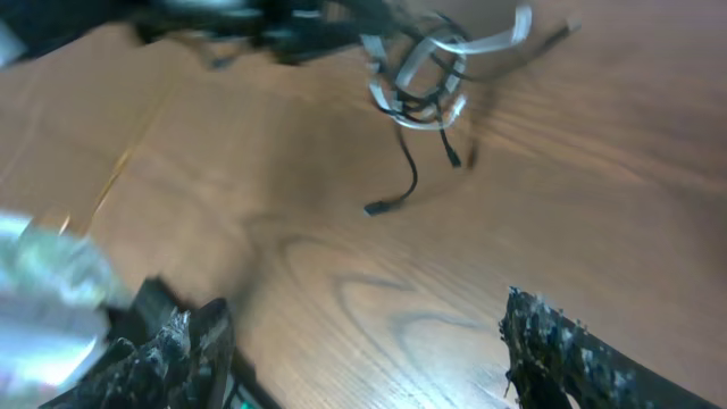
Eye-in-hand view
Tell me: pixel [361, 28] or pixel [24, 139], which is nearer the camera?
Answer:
Pixel [361, 28]
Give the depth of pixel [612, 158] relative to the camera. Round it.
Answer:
34 cm
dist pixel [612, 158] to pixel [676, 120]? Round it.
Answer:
6 cm
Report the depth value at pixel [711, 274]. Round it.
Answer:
28 cm
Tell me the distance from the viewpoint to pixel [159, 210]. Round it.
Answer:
72 cm
